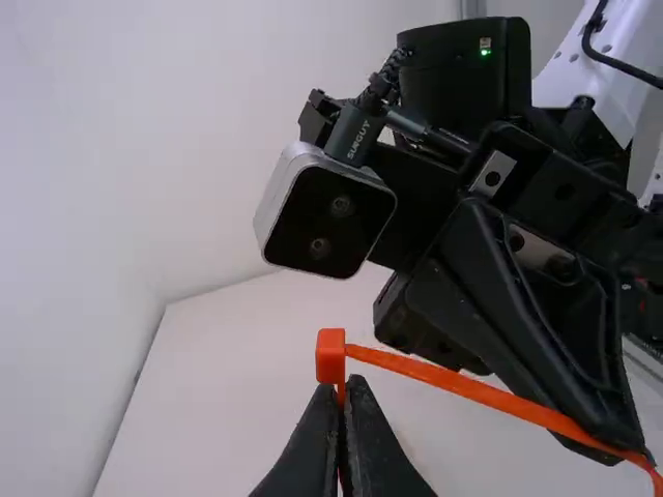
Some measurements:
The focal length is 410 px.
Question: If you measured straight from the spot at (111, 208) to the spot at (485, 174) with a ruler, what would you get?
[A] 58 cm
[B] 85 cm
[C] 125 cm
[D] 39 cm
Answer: [B] 85 cm

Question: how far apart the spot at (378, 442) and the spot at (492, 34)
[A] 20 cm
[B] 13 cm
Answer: [A] 20 cm

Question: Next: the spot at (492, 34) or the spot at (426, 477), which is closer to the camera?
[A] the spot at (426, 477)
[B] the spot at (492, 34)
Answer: [B] the spot at (492, 34)

